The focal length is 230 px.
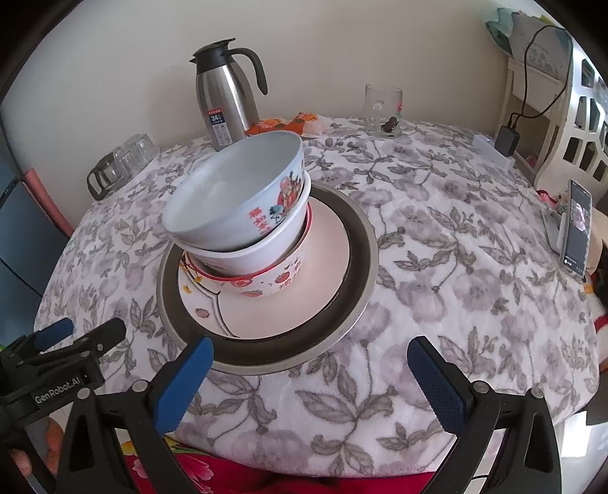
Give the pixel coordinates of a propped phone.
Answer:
[577, 228]

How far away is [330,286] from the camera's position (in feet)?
0.64

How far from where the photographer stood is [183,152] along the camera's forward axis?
537 mm

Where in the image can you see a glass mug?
(383, 110)

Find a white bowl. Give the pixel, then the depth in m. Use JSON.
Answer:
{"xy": [266, 249], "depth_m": 0.144}

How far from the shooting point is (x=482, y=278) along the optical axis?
0.23 m

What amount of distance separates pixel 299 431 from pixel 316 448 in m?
0.02

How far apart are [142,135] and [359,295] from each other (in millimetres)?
770

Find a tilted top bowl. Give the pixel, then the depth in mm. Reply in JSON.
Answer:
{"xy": [228, 194], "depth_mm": 183}

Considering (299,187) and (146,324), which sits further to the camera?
(146,324)

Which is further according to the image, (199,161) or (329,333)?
(199,161)

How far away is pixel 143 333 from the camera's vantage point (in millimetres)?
250

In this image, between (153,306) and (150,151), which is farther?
(150,151)

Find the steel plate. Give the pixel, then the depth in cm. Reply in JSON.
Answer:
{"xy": [353, 304], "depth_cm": 18.2}

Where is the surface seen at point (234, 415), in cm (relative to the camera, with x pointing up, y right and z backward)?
(-14.6, -7.3, -19.0)

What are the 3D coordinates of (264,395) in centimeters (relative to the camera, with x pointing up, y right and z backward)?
(-12.4, -4.3, -20.1)

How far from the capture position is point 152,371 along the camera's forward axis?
0.22m

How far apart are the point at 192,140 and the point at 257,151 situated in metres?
0.60

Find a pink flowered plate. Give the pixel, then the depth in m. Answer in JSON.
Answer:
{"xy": [323, 258], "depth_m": 0.212}

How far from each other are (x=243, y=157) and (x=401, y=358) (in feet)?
0.78

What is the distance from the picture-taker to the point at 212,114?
39.1 centimetres

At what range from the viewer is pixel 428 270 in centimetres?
25.2

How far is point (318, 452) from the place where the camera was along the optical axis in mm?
163
